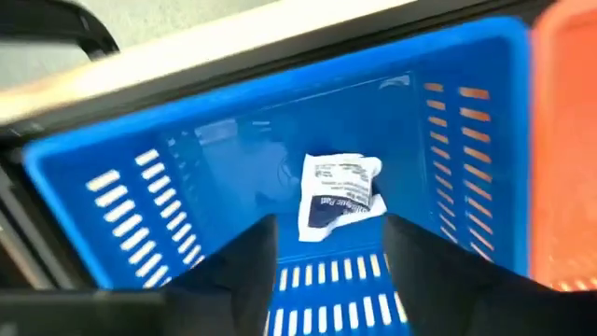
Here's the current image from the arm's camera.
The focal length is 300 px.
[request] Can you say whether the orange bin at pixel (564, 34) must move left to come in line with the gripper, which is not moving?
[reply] Yes.
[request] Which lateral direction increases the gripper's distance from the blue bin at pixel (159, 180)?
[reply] right
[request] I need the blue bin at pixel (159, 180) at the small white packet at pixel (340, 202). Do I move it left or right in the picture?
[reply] right
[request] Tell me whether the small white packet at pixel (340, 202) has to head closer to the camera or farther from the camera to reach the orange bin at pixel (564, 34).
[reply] closer
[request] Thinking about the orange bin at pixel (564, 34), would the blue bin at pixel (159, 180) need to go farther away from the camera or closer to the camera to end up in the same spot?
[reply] closer
